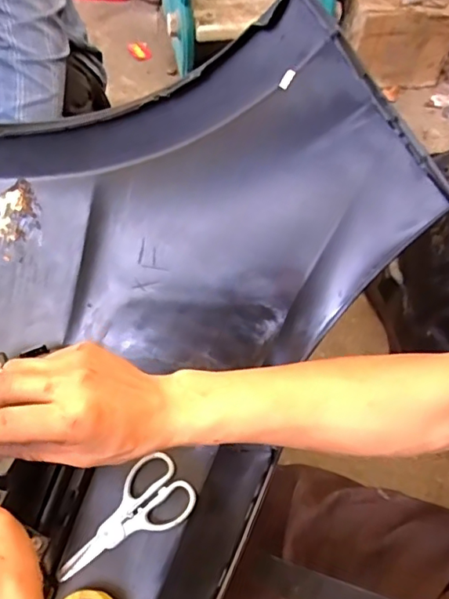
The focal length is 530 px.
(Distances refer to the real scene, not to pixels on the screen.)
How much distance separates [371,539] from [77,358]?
371 mm

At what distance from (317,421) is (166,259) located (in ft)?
0.815

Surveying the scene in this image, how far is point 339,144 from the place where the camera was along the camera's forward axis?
0.503 metres

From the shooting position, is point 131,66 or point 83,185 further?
point 131,66

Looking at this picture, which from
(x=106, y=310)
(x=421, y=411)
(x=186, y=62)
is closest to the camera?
(x=421, y=411)

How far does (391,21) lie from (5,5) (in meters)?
1.020

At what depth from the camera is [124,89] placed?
1508 mm

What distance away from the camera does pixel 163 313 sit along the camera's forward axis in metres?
0.554

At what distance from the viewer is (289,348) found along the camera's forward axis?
20.40 inches

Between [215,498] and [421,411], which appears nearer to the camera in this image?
[421,411]

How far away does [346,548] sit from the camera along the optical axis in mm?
530

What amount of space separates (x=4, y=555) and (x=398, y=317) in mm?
786

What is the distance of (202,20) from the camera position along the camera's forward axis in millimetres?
1392

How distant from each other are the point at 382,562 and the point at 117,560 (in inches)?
10.18

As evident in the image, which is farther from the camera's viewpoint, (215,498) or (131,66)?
(131,66)

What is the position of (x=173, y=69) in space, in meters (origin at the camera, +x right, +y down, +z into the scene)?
(-0.150, -0.673, 1.579)

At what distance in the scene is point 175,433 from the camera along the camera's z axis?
1.218 ft

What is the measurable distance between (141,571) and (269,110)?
1.511 ft

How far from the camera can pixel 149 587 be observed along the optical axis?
0.494 metres

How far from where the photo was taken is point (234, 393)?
0.384 m

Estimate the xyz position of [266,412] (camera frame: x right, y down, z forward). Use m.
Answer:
(0.030, 0.082, 0.380)

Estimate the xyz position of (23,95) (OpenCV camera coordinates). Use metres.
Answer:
(-0.256, -0.259, 0.679)

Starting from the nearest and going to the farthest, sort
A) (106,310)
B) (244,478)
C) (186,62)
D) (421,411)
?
(421,411) → (244,478) → (106,310) → (186,62)
